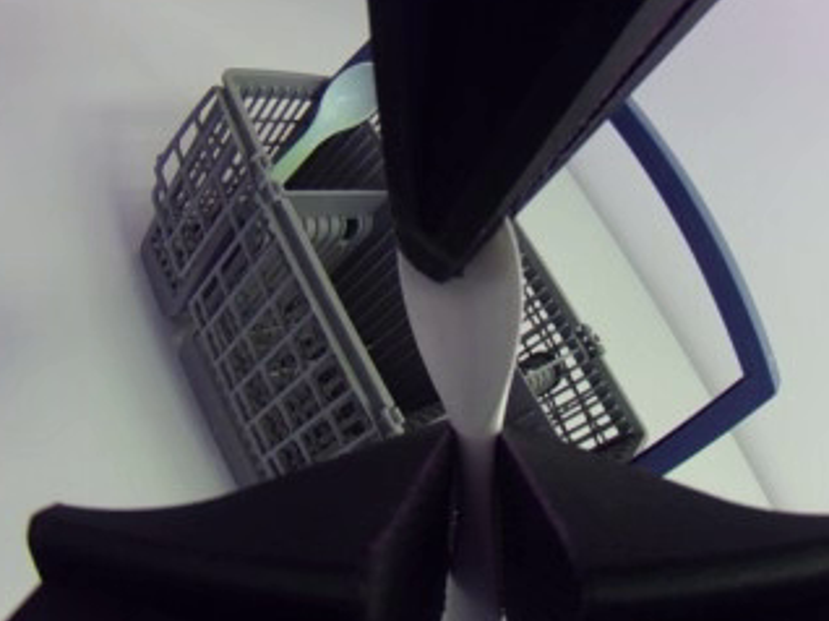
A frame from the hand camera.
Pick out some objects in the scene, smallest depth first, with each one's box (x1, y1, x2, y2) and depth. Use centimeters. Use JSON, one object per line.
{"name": "gray cutlery basket", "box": [141, 70, 644, 485], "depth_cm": 20.1}
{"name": "light blue plastic utensil", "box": [271, 63, 378, 185], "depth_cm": 26.1}

